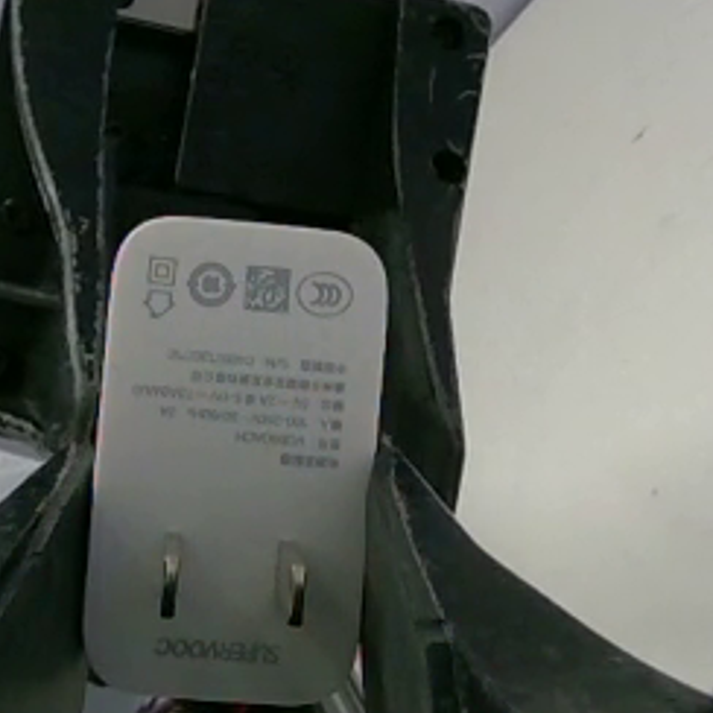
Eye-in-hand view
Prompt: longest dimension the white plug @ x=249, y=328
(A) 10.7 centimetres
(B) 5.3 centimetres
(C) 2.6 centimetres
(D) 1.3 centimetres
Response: (B)

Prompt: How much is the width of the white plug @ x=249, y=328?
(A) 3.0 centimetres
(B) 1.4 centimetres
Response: (A)

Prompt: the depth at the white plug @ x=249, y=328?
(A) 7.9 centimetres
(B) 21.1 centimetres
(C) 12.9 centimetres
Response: (C)

